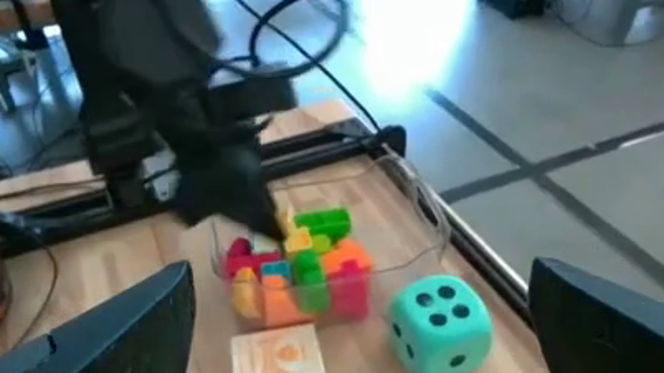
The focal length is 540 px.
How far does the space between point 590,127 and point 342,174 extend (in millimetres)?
2120

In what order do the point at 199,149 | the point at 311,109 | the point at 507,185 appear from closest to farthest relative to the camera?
1. the point at 199,149
2. the point at 311,109
3. the point at 507,185

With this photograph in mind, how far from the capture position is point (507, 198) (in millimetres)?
2144

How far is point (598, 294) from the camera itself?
3.43 inches

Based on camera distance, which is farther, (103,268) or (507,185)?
(507,185)

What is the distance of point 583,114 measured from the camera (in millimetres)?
2639

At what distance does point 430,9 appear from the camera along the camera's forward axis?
12.475 ft

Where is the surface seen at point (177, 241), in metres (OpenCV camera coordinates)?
(-0.208, 0.075, 0.721)

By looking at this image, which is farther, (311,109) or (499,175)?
(499,175)

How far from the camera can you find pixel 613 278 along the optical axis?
5.943ft

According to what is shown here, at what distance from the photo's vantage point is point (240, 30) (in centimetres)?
340.4

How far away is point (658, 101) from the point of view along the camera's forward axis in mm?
2741

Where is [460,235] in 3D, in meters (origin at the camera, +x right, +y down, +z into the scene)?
(0.167, 0.064, 0.705)

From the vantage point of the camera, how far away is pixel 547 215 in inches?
81.41

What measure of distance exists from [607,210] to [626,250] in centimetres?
21.7

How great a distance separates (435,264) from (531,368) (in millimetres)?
167

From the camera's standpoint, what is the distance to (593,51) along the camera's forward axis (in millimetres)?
3210

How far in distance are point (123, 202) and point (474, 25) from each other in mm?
3238

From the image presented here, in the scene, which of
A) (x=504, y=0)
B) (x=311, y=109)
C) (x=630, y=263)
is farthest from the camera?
(x=504, y=0)

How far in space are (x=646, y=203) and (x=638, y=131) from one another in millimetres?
559

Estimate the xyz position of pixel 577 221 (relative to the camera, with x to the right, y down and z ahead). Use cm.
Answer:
(92.4, 13.4, 203.1)

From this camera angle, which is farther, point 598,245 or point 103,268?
point 598,245

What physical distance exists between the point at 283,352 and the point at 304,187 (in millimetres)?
303
